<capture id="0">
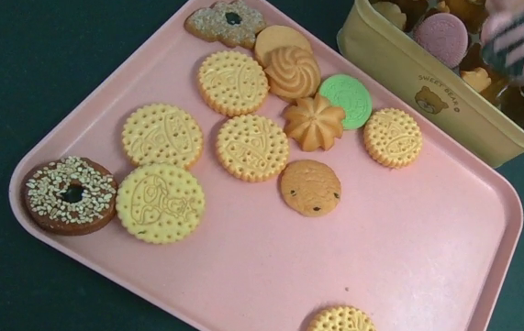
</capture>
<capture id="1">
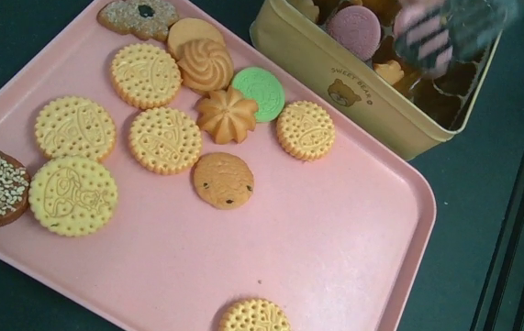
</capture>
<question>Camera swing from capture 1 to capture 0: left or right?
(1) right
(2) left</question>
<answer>2</answer>
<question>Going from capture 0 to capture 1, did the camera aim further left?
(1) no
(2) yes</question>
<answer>1</answer>
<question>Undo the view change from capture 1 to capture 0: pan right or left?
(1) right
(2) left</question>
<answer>1</answer>
